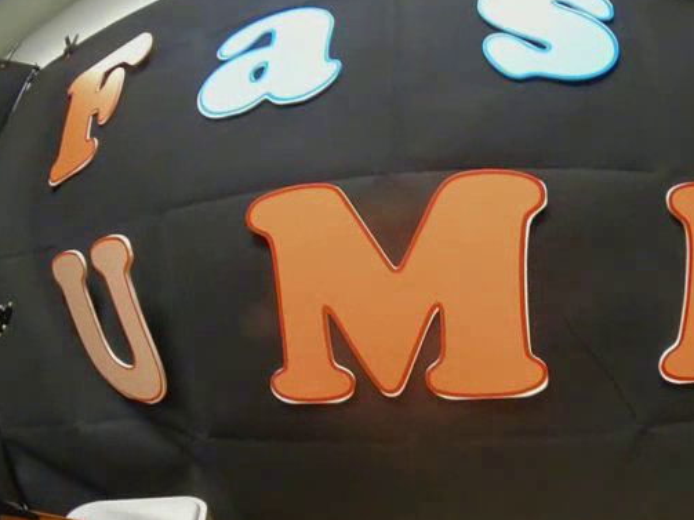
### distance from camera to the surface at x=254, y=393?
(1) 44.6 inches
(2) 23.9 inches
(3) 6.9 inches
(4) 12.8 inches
2

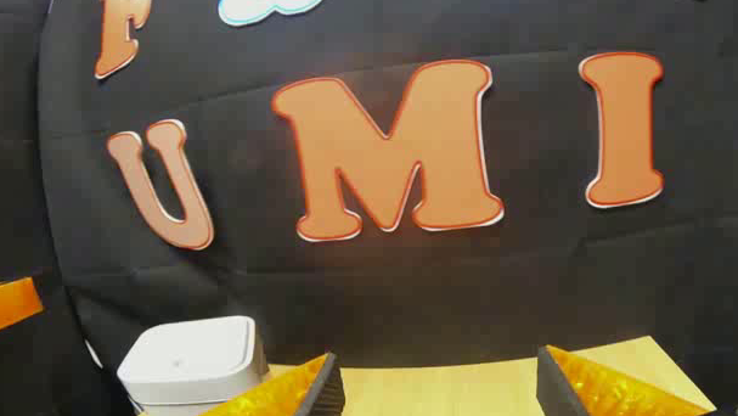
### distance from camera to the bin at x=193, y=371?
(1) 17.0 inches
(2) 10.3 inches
1

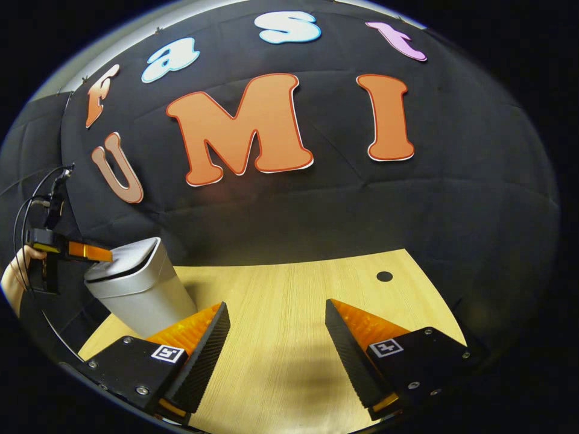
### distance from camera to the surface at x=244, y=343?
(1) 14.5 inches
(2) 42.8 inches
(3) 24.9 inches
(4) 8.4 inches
1

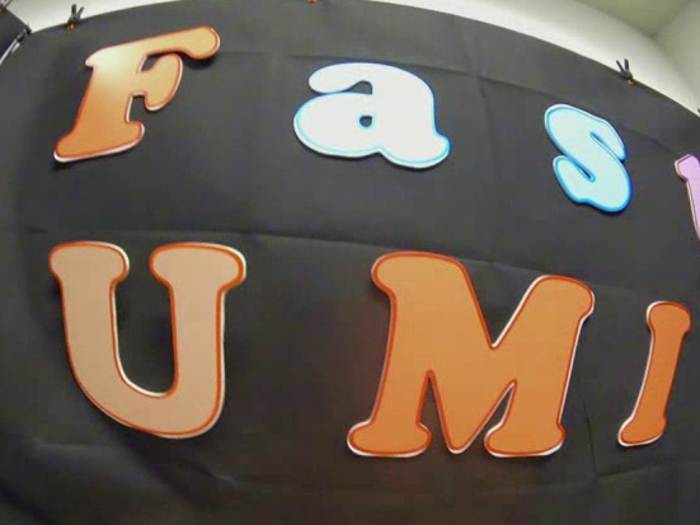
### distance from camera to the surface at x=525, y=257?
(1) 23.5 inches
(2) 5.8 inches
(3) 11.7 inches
1

